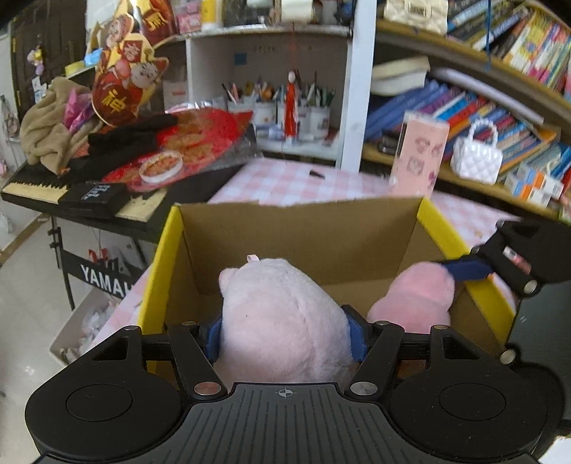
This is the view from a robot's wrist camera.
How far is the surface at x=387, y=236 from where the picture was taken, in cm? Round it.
The surface at x=387, y=236 sits about 26 cm away.
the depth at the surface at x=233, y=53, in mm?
658 mm from the camera.
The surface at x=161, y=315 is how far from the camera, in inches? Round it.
Maybe 6 in.
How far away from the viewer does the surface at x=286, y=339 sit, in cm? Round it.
Roughly 10 cm from the viewpoint.
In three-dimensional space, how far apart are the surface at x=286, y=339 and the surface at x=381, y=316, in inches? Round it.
The distance is about 3 in.
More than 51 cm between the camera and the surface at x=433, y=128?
no
